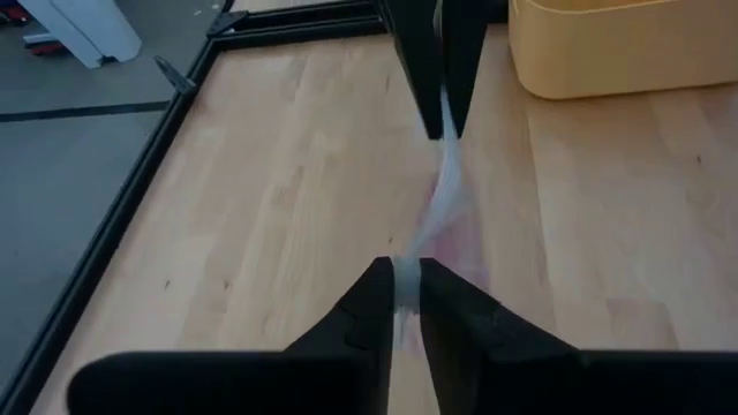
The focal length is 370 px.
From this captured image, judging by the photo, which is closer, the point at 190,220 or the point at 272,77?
the point at 190,220

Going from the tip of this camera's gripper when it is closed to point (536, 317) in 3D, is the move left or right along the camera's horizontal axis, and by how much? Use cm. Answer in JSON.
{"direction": "right", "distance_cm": 13.1}

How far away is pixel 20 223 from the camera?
161.1 centimetres

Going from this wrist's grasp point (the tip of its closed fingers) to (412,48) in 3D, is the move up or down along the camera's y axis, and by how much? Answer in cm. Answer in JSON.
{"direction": "up", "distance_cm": 7.1}

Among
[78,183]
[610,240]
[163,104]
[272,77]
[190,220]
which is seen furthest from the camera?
[163,104]

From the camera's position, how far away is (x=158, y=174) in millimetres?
497

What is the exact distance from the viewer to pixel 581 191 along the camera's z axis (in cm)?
37.3

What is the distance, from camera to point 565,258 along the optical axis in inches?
13.37

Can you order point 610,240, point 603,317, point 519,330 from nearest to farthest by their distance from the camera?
point 519,330, point 603,317, point 610,240

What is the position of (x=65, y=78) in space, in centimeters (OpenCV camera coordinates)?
(-183.0, -78.8, 220.6)

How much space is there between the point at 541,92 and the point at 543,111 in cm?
2.2

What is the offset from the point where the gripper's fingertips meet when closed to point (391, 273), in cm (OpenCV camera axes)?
(-0.5, -0.3, -1.7)

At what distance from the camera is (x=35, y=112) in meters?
2.066

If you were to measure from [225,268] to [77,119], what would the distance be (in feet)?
7.116

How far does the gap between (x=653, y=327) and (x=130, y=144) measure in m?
2.054

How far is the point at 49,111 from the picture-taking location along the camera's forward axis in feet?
6.728

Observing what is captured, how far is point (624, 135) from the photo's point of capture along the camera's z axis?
399mm

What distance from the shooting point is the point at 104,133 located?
1854mm

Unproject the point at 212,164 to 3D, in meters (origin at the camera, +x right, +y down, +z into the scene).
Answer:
(-0.208, -0.061, 0.489)

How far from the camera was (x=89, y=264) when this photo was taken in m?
0.414

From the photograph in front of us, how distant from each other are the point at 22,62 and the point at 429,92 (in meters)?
3.351

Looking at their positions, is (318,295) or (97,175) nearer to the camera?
(318,295)

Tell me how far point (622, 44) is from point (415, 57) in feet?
1.147

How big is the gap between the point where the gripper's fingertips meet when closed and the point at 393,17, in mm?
81

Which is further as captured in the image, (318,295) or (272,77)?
(272,77)

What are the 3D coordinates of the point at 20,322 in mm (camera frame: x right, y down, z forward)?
(-1279, 406, 1347)

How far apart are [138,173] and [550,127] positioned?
51.1 centimetres
